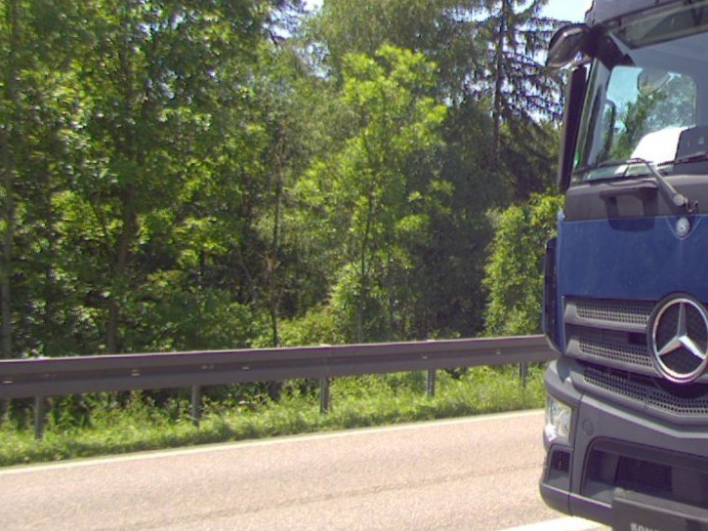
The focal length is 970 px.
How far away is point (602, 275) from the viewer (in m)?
4.56

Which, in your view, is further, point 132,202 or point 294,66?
point 294,66

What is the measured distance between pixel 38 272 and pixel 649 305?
18.5m

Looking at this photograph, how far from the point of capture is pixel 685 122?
14.2 ft

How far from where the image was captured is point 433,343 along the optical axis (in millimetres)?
10337

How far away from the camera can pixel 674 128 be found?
14.3 ft

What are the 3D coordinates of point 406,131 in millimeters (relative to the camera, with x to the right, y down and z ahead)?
(1458, -3416, 25904)

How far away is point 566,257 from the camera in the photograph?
16.3ft

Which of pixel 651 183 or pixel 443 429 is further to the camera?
pixel 443 429

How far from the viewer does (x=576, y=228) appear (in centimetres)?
486

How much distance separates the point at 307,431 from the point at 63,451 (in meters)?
2.05

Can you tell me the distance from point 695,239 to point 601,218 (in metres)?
0.66

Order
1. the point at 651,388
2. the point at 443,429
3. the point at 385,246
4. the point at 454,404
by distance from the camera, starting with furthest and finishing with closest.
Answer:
the point at 385,246 > the point at 454,404 > the point at 443,429 > the point at 651,388

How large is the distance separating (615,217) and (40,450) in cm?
556

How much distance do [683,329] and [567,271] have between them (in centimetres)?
95

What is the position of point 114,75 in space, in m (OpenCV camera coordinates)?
(-4.72, -3.71, 21.04)

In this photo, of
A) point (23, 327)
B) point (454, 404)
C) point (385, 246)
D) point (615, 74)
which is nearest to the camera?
point (615, 74)

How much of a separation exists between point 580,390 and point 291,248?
32.1m

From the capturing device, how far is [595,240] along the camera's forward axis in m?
4.64

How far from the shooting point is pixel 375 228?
25711mm

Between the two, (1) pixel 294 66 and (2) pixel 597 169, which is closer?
(2) pixel 597 169

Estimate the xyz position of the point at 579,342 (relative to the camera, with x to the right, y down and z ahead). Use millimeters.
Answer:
(1133, 373, 4763)

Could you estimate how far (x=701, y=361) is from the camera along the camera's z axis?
3998mm
